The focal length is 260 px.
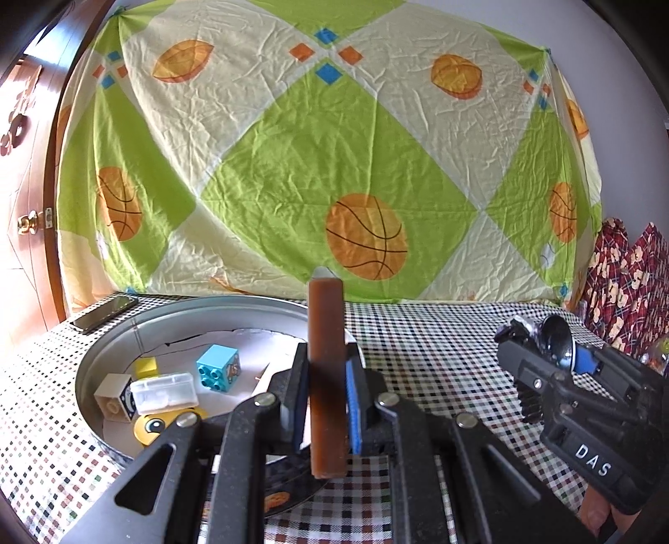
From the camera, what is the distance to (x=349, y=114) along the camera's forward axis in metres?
0.37

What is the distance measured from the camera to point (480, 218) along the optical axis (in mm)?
444

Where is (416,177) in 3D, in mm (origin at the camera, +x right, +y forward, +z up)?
(162, 413, 197)

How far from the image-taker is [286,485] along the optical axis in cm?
11.0

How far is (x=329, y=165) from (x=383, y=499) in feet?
1.47

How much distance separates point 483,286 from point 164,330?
0.61m

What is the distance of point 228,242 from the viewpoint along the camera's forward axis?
45.2 centimetres

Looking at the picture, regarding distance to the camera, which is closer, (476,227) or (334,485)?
(334,485)

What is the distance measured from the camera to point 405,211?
0.43 meters

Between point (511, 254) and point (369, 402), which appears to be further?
point (511, 254)

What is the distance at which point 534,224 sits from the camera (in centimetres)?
44.6

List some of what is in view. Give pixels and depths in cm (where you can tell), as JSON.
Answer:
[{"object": "brown comb", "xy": [325, 335], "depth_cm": 10.8}, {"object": "yellow face block", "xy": [153, 425], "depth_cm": 13.5}, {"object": "white block", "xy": [111, 396]}, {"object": "phone", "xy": [105, 318]}, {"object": "round metal tin", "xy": [126, 335], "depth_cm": 22.6}, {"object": "blue block", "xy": [218, 368], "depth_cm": 22.3}]

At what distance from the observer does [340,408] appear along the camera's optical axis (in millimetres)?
101

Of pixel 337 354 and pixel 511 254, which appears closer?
pixel 337 354

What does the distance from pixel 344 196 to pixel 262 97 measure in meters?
0.24

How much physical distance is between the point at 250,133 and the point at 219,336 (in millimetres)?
335

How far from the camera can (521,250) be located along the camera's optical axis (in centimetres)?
46.7

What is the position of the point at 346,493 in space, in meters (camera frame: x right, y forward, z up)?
(0.014, 0.139, -0.149)
